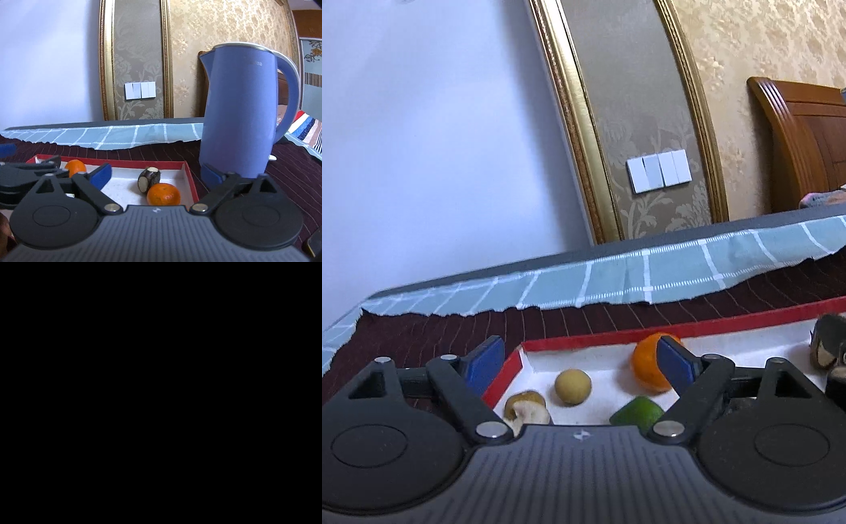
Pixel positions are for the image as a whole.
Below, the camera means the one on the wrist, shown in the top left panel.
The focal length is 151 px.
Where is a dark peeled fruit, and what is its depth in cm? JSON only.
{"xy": [148, 178], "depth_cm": 19.8}
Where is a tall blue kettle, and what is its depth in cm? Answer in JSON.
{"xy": [240, 110], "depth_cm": 20.0}
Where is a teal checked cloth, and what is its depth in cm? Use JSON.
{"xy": [121, 135], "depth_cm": 44.2}
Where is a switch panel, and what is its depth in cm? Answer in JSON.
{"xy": [140, 90], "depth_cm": 81.6}
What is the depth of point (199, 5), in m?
0.814
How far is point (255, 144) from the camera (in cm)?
20.1
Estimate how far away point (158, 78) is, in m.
0.841
